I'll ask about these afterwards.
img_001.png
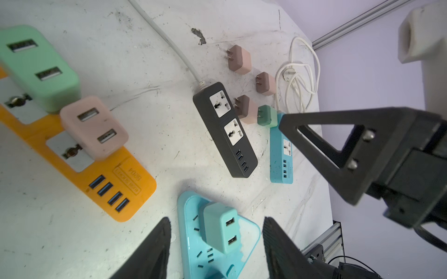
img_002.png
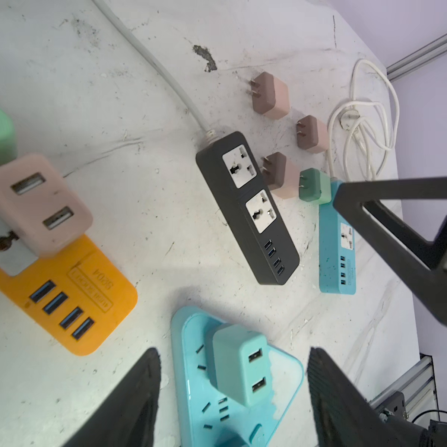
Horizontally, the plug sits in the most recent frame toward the left.
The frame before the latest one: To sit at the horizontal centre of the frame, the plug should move right.
